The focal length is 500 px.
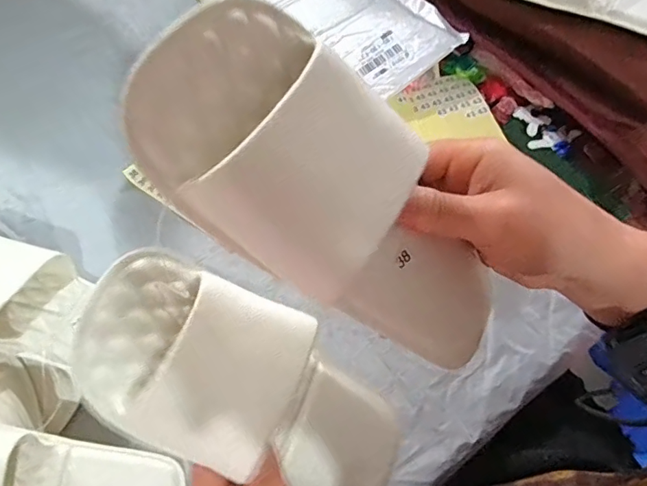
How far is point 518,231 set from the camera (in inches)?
9.53

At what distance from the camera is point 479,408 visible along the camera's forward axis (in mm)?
439

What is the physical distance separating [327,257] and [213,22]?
102 millimetres

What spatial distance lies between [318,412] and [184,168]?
19.5 centimetres

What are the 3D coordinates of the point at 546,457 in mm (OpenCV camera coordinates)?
(196, 188, 444)

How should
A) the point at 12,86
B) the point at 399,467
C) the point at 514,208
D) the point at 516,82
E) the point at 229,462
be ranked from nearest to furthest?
the point at 514,208, the point at 229,462, the point at 399,467, the point at 516,82, the point at 12,86

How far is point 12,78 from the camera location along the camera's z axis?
2.041ft

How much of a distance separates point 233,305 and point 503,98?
427 millimetres

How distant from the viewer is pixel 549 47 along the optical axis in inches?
19.35

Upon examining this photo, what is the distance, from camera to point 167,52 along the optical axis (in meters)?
0.183

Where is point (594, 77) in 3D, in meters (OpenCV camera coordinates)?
(0.258, -0.158, 0.474)

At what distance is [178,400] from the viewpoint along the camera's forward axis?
258mm

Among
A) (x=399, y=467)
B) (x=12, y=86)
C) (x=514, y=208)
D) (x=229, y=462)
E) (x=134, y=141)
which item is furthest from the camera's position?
(x=12, y=86)

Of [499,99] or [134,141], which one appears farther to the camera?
[499,99]

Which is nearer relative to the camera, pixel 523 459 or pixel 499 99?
pixel 523 459

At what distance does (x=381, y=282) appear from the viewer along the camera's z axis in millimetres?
263

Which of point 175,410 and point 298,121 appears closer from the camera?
point 298,121

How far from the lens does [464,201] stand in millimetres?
256

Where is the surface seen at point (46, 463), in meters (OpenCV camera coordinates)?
(-0.213, 0.169, 0.386)

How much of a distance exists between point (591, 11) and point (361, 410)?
41.7cm

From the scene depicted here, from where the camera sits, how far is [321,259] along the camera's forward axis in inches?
7.83

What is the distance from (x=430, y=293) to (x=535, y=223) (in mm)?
69

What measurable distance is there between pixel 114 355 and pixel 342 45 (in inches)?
16.90
